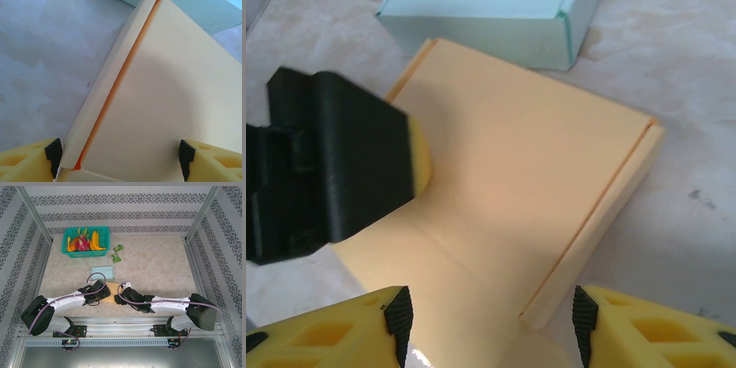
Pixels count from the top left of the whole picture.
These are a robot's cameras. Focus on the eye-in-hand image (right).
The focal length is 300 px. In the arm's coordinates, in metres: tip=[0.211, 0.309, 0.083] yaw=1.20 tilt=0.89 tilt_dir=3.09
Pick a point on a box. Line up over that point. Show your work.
Box: at (521, 169)
Spot straight below the gripper: (525, 302)
Gap right in the image: about 0.002 m
Gap up in the image: about 0.060 m
Image right, in the arm's axes = (cos(yaw), sin(yaw)) = (cos(1.20), sin(1.20)) = (0.362, 0.932)
Image up, in the arm's axes = (-sin(yaw), cos(yaw)) = (-0.932, 0.362)
Move = gap right * image right + gap up * image up = 0.002 * (0.362, 0.932) + 0.060 * (-0.932, 0.362) = (-0.055, 0.024) m
Goal = tip + move = (0.211, 0.309) + (-0.055, 0.024) = (0.156, 0.333) m
Length of the move = sqrt((-0.055)^2 + 0.024^2) = 0.060 m
Lined up to begin with (within 0.02 m)? 0.060 >= 0.02, so no
